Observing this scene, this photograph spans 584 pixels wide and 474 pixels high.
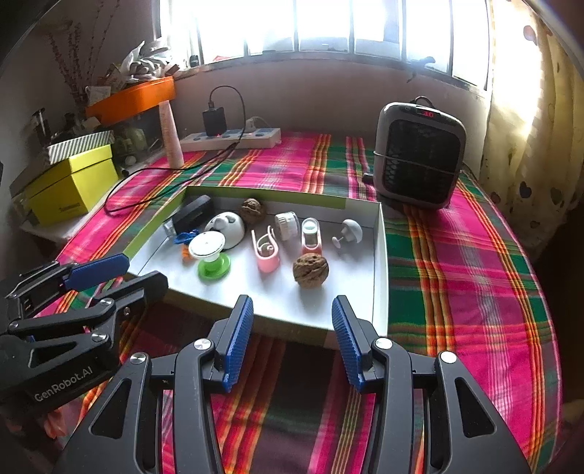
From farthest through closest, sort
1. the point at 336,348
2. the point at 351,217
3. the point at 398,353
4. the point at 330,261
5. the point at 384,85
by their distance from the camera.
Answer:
the point at 384,85
the point at 351,217
the point at 330,261
the point at 336,348
the point at 398,353

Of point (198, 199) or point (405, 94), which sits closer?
point (198, 199)

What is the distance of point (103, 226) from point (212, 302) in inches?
11.92

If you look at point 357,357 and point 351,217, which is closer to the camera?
point 357,357

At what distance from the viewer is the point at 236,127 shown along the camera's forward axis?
0.570 metres

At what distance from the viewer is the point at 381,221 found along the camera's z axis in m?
0.199

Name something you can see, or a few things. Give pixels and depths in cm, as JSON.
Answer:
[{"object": "walnut", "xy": [310, 270], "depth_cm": 17.6}]

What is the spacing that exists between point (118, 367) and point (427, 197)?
0.329m

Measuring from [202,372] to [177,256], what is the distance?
0.184 m

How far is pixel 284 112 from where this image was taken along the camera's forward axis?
1.714 ft

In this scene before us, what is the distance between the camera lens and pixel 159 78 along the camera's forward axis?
39.1cm

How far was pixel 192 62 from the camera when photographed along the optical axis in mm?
458

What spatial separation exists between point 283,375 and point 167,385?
0.097 meters

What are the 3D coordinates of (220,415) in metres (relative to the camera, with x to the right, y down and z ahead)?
(-0.048, 0.118, 0.115)

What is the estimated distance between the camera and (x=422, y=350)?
0.140 m

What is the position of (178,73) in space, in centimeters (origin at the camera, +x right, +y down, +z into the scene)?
(-32.9, -50.1, 45.4)

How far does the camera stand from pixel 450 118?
185 millimetres

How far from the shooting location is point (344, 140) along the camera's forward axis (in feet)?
1.526
